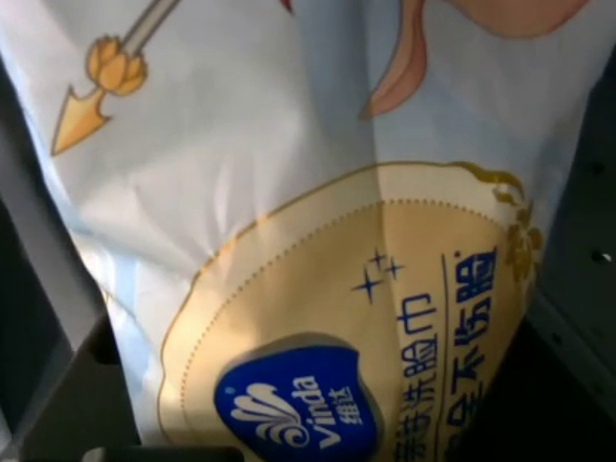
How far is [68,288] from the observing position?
0.229 m

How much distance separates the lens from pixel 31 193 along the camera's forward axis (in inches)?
9.58

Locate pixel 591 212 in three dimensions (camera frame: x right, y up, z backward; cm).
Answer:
(9.4, 0.6, -17.2)

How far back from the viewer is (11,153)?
250mm

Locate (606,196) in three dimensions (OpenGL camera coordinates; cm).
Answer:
(9.4, 1.1, -16.5)

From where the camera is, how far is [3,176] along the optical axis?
0.245 metres

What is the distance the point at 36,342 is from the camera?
0.219 m

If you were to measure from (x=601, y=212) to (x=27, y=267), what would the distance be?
0.807 feet

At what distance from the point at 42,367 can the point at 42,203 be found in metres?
0.085

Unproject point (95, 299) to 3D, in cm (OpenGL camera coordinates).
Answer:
(-10.2, -3.3, -22.2)

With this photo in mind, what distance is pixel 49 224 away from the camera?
0.238 metres

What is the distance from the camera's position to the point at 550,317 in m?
0.214

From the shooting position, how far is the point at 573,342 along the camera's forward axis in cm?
20.8

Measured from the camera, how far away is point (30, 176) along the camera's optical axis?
0.246 m
